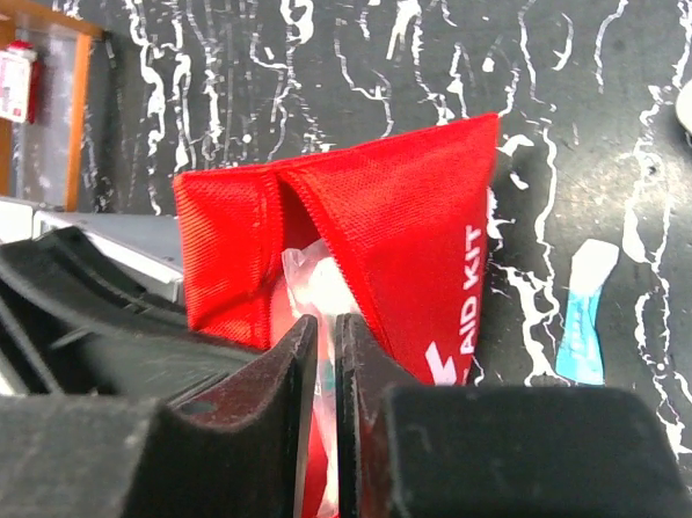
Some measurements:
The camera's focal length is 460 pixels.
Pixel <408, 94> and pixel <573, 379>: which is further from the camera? Pixel <408, 94>
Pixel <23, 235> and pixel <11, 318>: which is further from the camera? Pixel <23, 235>
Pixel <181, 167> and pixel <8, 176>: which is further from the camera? Pixel <8, 176>
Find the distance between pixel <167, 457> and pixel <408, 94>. 281 millimetres
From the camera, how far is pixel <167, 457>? 34 millimetres
